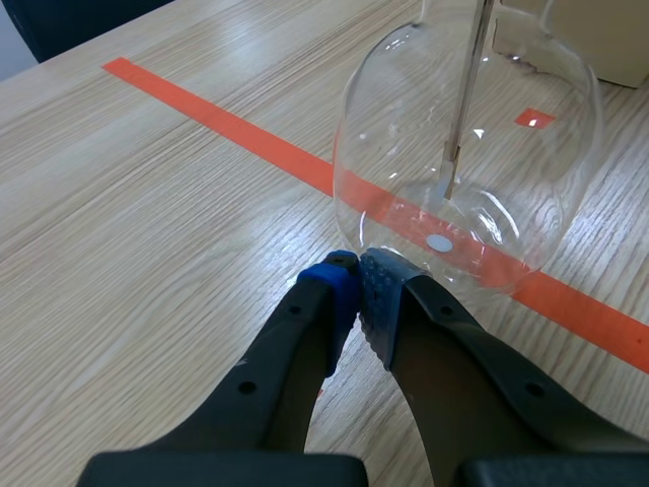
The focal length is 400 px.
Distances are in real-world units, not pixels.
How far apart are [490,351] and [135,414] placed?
5.53 inches

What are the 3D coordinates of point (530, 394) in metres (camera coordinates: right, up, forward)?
(0.034, -0.024, 0.066)

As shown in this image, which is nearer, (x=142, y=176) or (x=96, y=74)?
(x=142, y=176)

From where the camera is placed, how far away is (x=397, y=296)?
4.01 inches

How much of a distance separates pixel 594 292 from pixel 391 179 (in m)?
0.11

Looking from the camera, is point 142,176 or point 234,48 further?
point 234,48

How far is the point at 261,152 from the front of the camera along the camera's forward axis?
9.66 inches

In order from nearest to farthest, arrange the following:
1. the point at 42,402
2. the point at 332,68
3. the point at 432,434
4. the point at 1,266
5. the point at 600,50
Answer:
1. the point at 432,434
2. the point at 42,402
3. the point at 1,266
4. the point at 600,50
5. the point at 332,68

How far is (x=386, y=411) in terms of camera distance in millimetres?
146

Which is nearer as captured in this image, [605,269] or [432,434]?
[432,434]

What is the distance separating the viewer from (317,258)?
0.628ft

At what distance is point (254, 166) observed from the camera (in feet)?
0.78

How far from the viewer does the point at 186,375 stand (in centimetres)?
16.3

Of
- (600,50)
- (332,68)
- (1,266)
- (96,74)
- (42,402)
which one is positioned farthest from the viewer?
(96,74)

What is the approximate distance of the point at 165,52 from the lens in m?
0.34

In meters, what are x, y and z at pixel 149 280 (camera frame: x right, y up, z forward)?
(-0.087, -0.014, 0.194)

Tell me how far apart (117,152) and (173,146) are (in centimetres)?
3.9

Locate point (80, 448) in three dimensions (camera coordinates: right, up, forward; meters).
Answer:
(-0.094, -0.075, 0.150)

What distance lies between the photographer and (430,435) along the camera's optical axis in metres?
0.09

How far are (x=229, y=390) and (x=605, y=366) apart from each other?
5.74 inches

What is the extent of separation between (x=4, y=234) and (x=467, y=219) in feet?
0.84

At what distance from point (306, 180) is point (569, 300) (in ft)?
0.47

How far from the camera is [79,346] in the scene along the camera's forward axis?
6.94 inches
